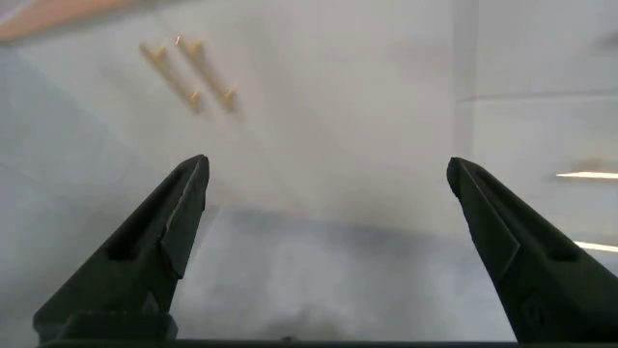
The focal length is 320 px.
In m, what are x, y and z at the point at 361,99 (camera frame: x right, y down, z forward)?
(0.073, -0.101, 0.425)

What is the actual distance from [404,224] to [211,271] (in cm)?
70.7

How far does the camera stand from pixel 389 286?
835 millimetres

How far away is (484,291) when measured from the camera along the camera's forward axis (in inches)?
29.25

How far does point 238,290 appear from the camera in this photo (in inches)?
39.36

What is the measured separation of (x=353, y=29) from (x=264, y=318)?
83.3 cm

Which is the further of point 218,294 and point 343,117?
point 218,294

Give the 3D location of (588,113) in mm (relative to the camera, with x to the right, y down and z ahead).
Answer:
(302, -65, 335)

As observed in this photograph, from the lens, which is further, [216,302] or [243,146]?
[216,302]

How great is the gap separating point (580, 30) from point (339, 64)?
0.762 ft

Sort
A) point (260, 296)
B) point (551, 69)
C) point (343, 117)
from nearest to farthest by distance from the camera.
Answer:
point (551, 69)
point (343, 117)
point (260, 296)

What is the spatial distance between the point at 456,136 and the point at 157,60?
1.510 feet

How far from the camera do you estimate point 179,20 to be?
1.352ft

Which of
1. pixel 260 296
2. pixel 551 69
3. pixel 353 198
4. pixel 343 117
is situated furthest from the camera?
pixel 260 296

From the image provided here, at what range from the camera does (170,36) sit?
44.1 cm

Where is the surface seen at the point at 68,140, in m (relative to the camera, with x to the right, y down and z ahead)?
(-0.565, -0.078, 0.737)

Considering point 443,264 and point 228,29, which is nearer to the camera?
point 228,29

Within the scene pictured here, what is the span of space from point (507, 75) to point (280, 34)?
258 millimetres

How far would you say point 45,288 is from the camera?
0.720m

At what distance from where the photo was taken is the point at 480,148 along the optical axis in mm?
426

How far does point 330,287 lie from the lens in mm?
895

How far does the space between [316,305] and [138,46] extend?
29.47 inches

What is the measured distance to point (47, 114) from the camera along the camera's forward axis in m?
0.702
